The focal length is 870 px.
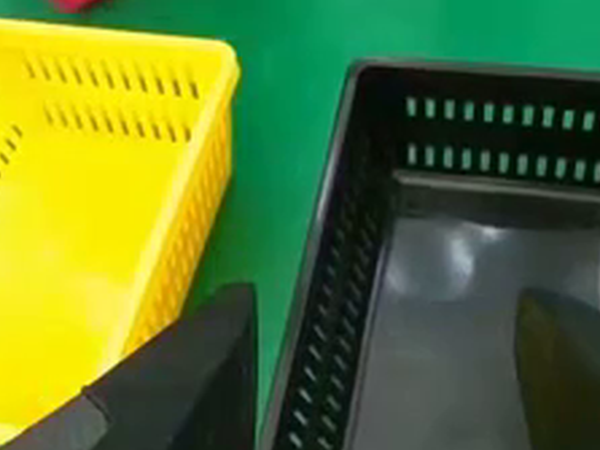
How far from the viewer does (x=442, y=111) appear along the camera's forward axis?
1.018 feet

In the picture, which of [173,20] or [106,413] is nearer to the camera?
[106,413]

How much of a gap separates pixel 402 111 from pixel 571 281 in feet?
0.276

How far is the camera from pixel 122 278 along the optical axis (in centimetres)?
32.9

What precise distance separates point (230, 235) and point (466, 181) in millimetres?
93

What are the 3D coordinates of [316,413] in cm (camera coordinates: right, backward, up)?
(0.5, -26.7, -5.7)

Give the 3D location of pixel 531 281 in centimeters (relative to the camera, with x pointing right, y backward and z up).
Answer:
(8.1, -30.7, -2.0)

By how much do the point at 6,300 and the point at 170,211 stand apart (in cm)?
9.6

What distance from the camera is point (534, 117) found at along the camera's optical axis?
303 millimetres

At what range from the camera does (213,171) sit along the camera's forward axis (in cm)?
31.7

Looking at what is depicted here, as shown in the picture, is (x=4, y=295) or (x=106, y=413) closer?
(x=106, y=413)

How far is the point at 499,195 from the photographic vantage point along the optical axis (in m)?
0.327

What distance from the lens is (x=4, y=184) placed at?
0.353 meters

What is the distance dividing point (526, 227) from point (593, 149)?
3.7 centimetres

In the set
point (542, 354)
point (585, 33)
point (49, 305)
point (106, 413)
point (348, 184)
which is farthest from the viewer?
point (585, 33)

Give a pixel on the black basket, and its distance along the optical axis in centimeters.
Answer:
[488, 297], 30.7 centimeters

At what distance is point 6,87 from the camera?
0.345 metres

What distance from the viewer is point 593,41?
0.362 m
